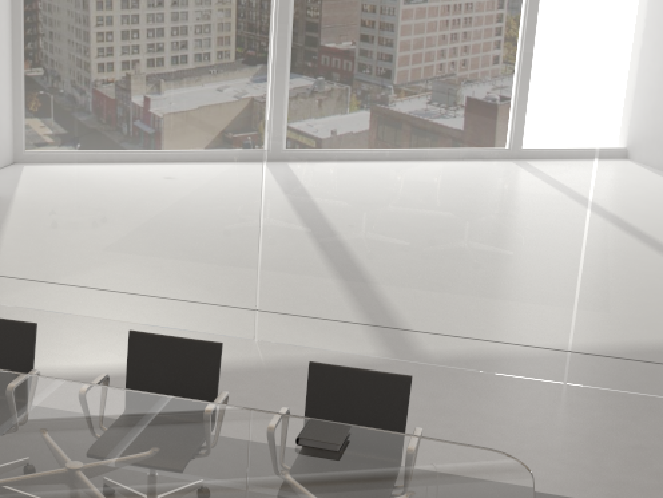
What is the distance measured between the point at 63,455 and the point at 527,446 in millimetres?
2909

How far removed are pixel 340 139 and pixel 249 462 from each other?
3.25 metres

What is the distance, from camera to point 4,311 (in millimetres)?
7612

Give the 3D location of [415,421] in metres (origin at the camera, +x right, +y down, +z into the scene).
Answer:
(0.44, 0.92, 6.38)

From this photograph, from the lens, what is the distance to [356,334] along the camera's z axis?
23.9ft

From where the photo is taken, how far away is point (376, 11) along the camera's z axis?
6.78 meters

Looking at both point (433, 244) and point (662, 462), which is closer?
point (662, 462)

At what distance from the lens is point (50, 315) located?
7598 millimetres

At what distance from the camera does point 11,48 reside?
7.27 metres

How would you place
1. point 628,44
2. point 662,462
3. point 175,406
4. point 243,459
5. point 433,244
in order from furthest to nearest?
point 433,244 → point 628,44 → point 662,462 → point 175,406 → point 243,459

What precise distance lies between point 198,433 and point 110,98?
346 centimetres

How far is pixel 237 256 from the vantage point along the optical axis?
24.0ft

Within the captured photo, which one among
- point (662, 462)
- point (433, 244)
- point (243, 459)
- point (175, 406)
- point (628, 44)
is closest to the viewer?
point (243, 459)

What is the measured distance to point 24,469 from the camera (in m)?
3.88

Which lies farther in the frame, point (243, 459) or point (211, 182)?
point (211, 182)

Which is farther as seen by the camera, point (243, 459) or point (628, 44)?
point (628, 44)

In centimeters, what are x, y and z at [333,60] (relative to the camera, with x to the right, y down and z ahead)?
(1, -108, 689)

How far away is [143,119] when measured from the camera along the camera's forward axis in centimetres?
721

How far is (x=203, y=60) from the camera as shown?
704 centimetres

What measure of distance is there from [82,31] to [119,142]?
2.31 feet

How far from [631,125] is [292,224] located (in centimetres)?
199

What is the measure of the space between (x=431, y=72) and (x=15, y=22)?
8.43 feet

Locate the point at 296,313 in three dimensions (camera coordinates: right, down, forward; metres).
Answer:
(-0.22, 0.40, 7.32)
